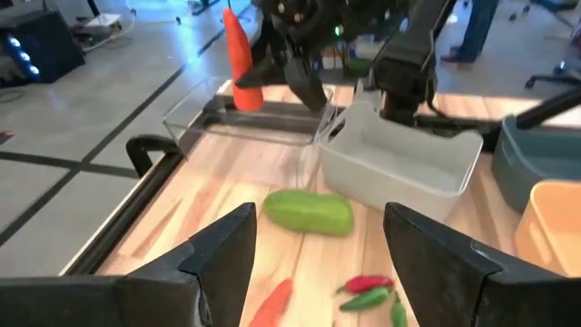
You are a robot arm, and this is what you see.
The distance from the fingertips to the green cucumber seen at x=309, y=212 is 26.6 centimeters.
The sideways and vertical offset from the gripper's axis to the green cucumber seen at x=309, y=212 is 0.9 centimeters to the right and 12.6 centimeters down.
